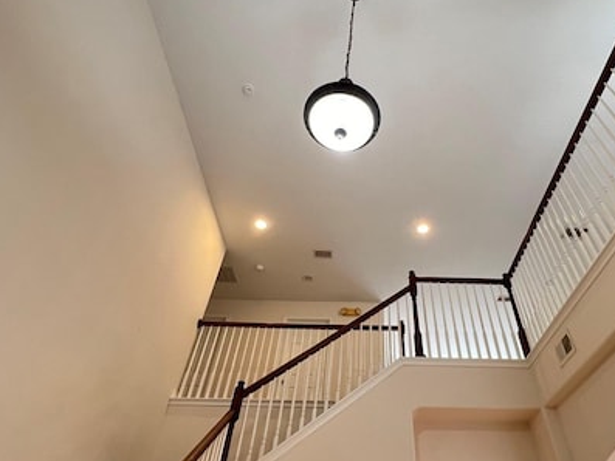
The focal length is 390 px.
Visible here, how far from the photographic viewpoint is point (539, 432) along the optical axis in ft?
9.79

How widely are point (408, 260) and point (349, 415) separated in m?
3.11

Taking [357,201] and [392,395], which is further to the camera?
[357,201]

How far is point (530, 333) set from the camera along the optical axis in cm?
325

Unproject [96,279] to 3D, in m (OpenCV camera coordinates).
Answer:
(-1.41, 0.34, 3.03)

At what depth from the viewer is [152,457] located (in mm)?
4003

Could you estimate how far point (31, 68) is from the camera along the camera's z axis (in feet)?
8.03

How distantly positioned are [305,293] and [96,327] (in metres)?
4.04

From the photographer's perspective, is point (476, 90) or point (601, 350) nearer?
point (601, 350)

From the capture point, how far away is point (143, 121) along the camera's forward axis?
3548 millimetres

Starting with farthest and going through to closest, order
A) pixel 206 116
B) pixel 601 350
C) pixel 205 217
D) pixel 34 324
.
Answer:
pixel 205 217 > pixel 206 116 > pixel 34 324 > pixel 601 350

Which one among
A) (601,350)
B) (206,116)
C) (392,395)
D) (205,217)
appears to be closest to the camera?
(601,350)

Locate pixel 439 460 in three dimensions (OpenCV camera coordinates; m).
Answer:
(1.16, 2.00, 3.22)

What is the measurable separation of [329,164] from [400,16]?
1.76m

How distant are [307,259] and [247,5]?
11.6 ft

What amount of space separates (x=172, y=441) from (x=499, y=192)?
451 centimetres

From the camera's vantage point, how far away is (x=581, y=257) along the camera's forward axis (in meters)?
2.41

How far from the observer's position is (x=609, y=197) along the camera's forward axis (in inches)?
84.3

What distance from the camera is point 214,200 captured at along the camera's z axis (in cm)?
516

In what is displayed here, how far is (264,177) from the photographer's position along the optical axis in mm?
4793

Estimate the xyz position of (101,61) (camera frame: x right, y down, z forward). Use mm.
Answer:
(-1370, -1172, 3016)

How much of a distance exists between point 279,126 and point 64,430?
301 centimetres

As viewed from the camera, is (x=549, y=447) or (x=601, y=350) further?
(x=549, y=447)
